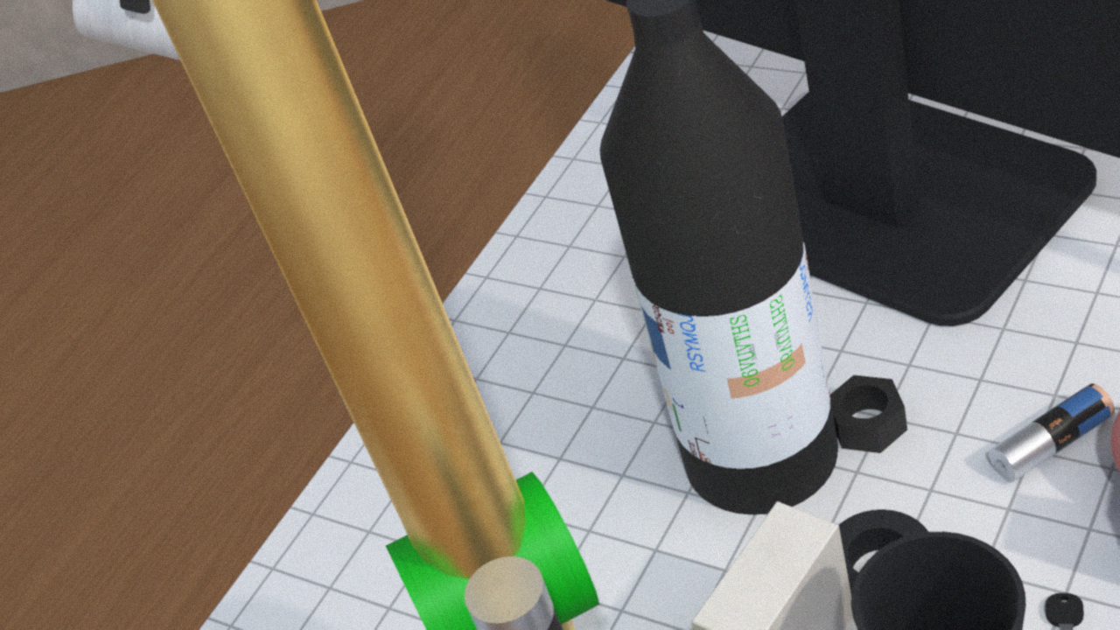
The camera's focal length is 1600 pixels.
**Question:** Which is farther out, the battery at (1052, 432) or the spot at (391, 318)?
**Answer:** The battery at (1052, 432)

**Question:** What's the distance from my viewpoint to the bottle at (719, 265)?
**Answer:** 29.8in

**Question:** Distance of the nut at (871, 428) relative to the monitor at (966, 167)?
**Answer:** 9.3in

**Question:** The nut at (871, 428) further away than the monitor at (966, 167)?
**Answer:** No

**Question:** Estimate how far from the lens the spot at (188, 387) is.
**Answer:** 92.7in

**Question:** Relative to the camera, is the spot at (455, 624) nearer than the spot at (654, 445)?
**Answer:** Yes

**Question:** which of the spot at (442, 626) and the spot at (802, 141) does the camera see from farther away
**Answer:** The spot at (802, 141)

